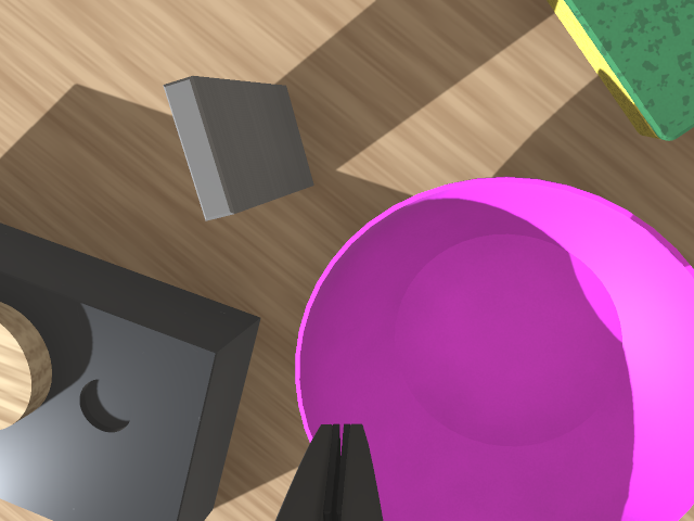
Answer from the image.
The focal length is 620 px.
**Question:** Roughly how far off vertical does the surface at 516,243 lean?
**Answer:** 90 deg

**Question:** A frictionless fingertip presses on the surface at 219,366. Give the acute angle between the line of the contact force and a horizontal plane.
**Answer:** 0 deg

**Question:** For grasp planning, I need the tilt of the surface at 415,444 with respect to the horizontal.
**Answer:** 49 deg

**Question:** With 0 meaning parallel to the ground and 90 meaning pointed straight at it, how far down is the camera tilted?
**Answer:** 69 deg

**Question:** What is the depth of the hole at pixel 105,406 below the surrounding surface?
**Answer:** 0.3 centimeters

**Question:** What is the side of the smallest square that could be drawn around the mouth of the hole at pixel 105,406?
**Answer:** 2.2 centimeters

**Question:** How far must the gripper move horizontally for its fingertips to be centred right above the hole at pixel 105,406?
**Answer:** 10.6 centimeters

